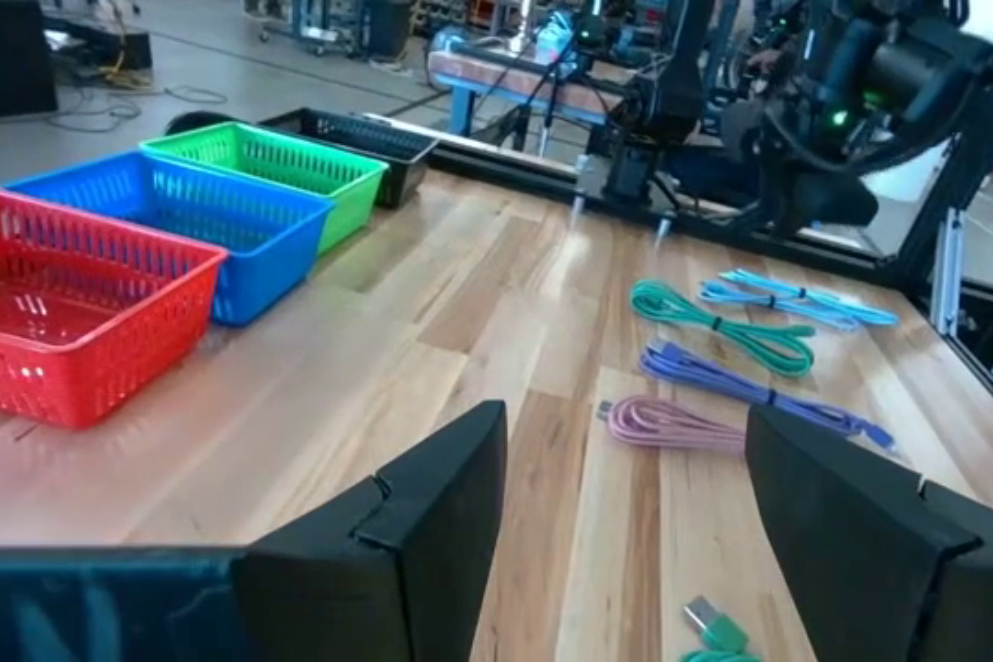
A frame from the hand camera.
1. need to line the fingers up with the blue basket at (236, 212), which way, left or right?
left
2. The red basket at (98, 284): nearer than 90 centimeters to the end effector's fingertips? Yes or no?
Yes
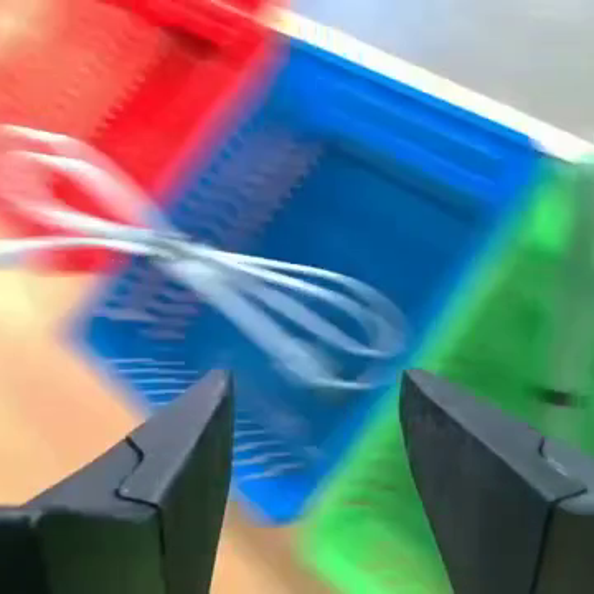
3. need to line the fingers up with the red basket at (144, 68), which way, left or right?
left
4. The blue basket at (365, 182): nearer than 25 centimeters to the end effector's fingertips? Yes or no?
Yes
